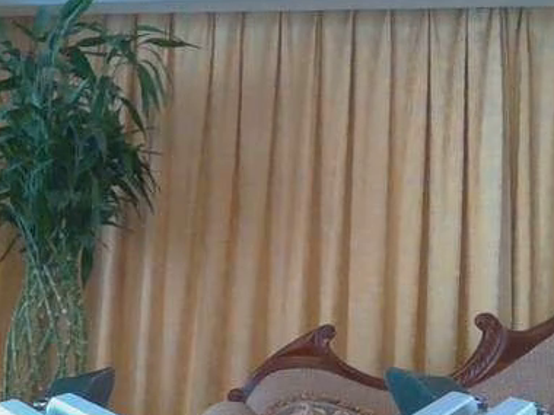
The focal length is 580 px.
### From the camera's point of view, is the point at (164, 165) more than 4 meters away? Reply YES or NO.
NO.

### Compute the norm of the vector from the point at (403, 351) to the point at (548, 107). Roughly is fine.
1.3 meters.

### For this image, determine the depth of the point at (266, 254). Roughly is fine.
2.7 meters.

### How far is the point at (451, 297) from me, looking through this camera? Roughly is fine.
2.6 meters.

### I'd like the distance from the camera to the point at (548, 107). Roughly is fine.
2.7 meters.

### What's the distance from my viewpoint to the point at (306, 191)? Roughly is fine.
2.7 meters.

